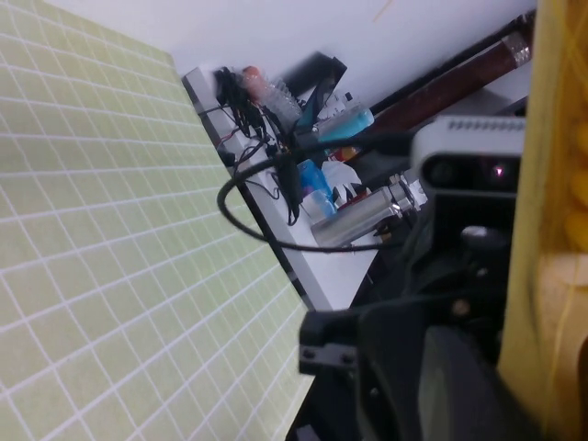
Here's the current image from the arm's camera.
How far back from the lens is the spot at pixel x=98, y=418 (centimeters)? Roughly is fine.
42 cm

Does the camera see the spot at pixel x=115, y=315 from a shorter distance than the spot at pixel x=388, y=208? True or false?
true

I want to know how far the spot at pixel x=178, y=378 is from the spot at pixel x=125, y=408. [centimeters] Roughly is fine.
9 cm

